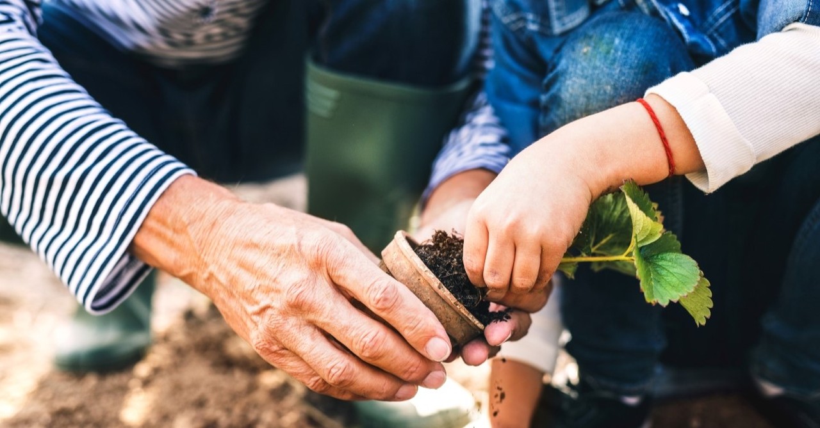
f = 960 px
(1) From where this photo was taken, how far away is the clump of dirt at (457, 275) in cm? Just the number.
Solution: 54.7
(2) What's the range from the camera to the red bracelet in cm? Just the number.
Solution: 52.7
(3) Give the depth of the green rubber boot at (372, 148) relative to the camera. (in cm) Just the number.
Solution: 77.8
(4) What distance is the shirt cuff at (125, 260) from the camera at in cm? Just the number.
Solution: 61.2
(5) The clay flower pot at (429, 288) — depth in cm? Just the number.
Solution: 53.4
